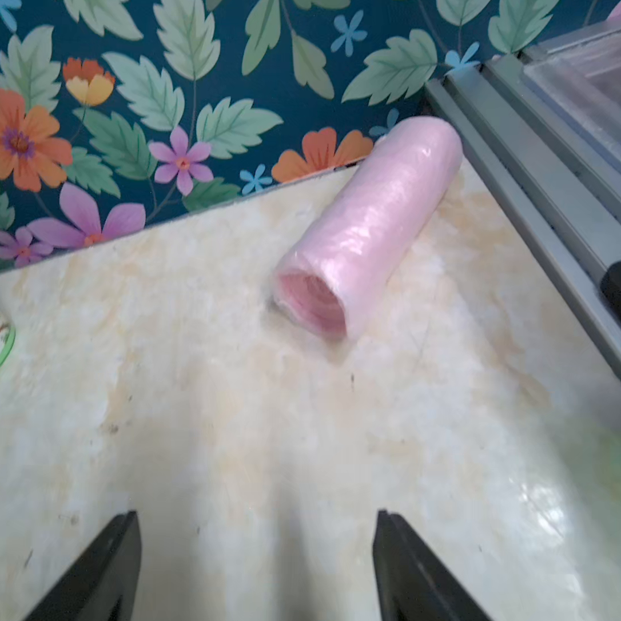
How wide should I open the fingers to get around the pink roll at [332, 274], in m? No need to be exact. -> About 0.05 m.
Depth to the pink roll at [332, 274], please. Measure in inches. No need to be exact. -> About 8 in.
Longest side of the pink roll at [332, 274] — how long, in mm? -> About 149 mm.
